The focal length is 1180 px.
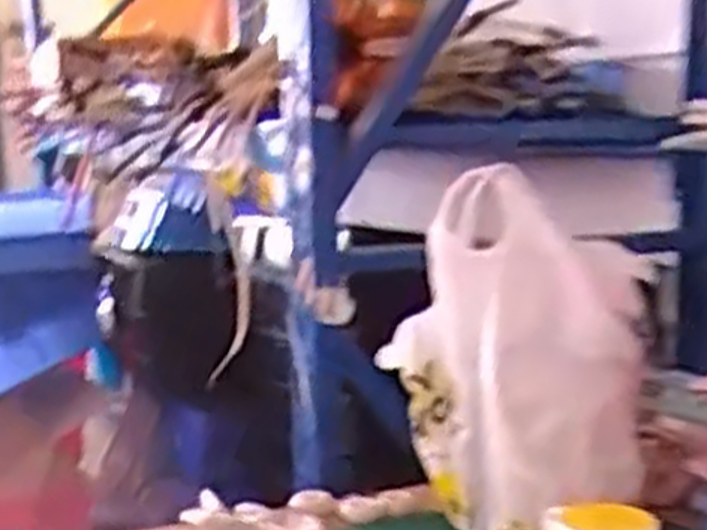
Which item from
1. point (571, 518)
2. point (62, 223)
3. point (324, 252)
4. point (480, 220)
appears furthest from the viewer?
point (62, 223)

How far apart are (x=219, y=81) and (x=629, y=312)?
0.620m

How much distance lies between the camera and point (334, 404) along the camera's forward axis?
1415mm

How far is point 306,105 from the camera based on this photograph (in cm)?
132.8

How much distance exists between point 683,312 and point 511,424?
573 mm

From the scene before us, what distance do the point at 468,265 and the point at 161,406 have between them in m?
0.887

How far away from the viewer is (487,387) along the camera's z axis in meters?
1.119

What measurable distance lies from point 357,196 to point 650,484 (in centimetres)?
87.2

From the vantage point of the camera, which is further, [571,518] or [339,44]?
[339,44]

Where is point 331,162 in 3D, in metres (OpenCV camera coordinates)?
(-0.024, -0.110, 1.284)

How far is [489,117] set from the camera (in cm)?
157.8

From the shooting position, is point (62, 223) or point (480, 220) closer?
point (480, 220)

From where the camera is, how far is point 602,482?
45.18 inches

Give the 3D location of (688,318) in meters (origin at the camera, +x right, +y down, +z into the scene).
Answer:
(0.447, 0.071, 1.580)

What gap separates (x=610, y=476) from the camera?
114.8cm

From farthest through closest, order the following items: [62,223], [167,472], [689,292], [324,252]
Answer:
[62,223] → [167,472] → [689,292] → [324,252]

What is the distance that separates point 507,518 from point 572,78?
26.41 inches

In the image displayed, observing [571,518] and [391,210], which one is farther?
[391,210]

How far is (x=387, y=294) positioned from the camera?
4.003 feet

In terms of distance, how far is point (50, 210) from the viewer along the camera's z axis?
2.169 metres

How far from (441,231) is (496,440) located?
207mm

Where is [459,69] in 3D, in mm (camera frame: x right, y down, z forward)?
(136, -251, 1548)

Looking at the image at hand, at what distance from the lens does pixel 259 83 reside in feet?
4.675
